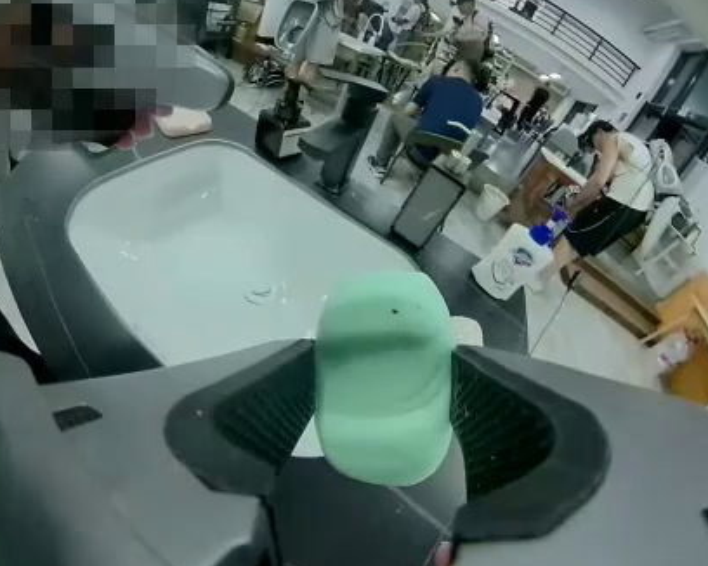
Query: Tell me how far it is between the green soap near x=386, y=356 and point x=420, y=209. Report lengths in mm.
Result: 294 mm.
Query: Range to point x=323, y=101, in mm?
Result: 2392 mm.
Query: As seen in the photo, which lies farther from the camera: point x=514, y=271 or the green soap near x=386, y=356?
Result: Point x=514, y=271.
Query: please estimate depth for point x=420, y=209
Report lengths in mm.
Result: 348 mm.
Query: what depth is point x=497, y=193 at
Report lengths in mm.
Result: 2029 mm.
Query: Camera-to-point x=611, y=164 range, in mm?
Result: 997 mm.
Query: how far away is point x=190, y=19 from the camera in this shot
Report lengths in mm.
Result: 1277 mm.
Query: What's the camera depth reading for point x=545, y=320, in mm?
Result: 1633 mm.
